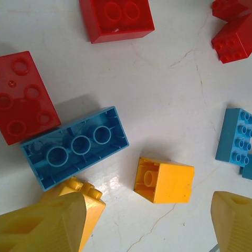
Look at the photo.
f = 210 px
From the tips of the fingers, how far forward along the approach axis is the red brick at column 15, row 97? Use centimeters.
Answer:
4.3
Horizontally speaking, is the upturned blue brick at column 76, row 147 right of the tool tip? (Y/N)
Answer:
N.
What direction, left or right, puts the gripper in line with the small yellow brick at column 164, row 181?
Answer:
right
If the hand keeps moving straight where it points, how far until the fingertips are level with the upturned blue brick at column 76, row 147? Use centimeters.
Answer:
4.8
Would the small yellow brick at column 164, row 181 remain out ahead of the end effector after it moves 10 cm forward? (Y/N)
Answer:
N.
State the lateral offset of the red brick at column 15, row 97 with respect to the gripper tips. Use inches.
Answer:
left: 3.0
